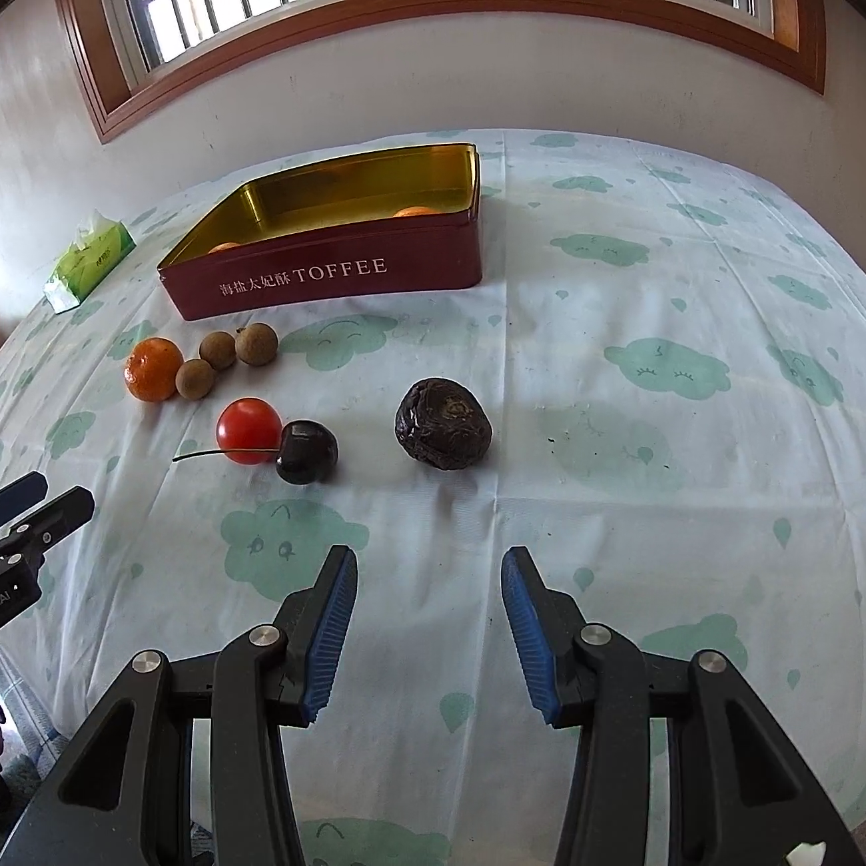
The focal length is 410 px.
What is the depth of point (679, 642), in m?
0.114
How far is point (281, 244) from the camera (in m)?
0.215
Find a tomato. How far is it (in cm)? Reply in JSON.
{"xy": [247, 422], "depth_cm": 16.6}
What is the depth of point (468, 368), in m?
0.197
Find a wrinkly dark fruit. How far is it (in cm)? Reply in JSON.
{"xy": [443, 428], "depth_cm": 15.0}
